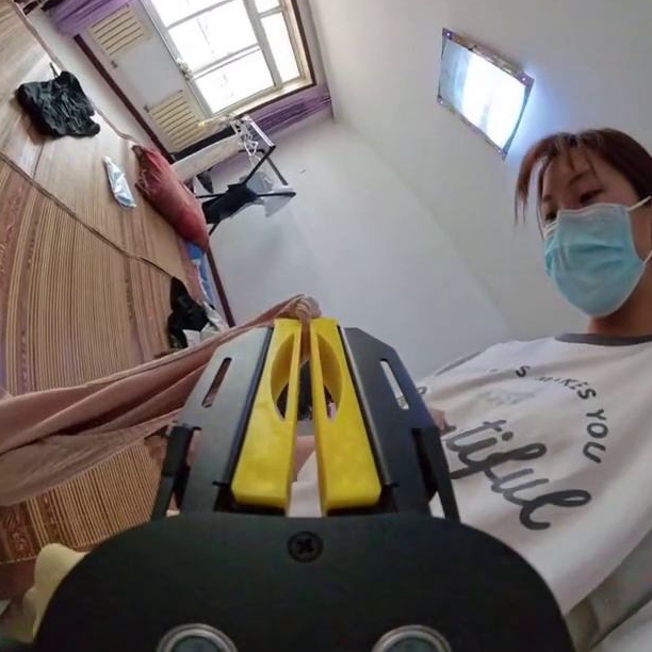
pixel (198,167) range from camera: 3.8 metres
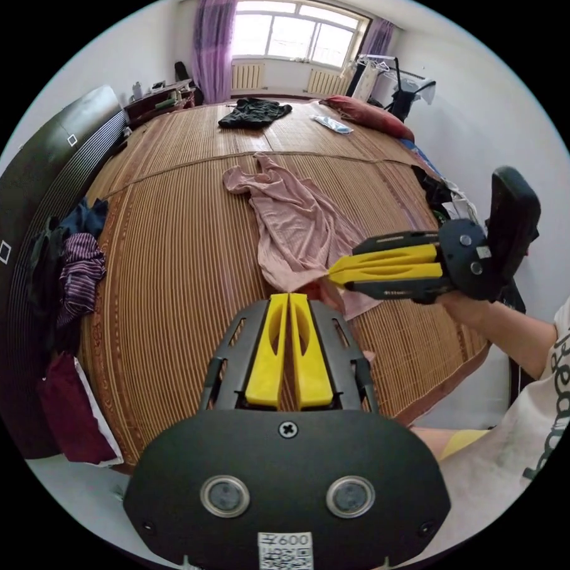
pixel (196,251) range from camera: 0.5 metres
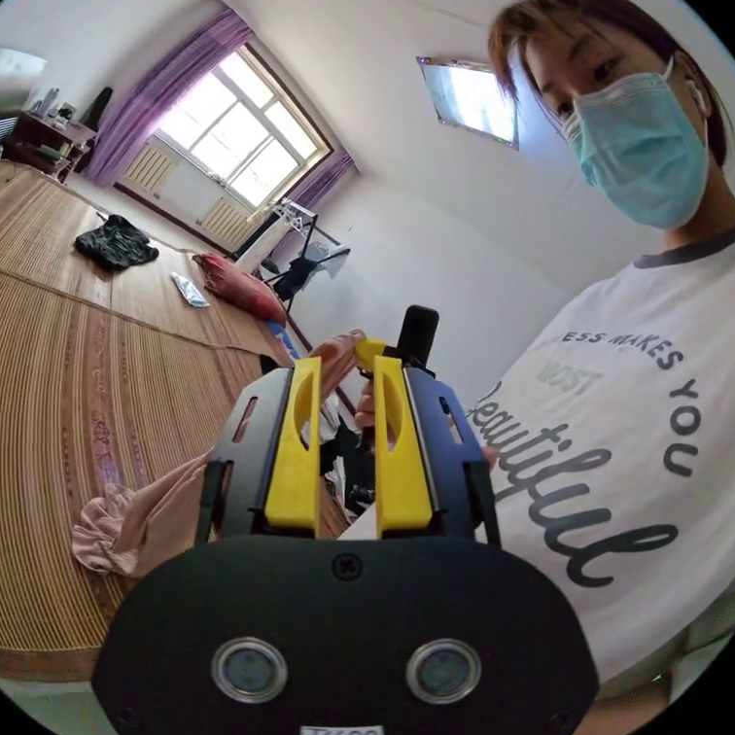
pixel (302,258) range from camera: 3.8 metres
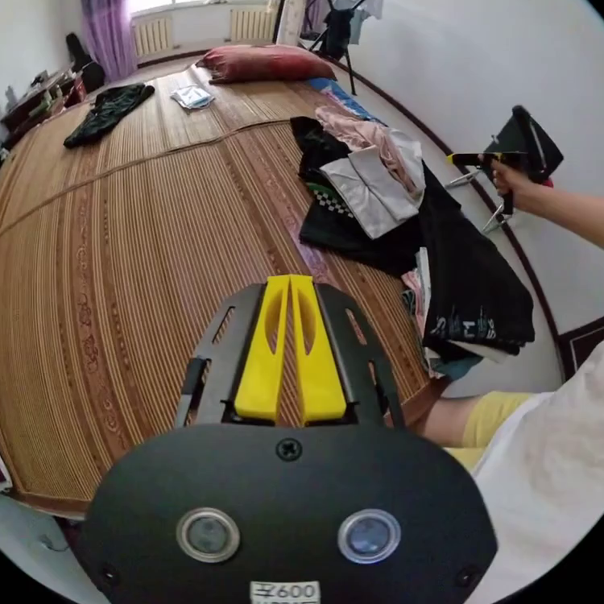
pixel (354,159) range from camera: 0.7 metres
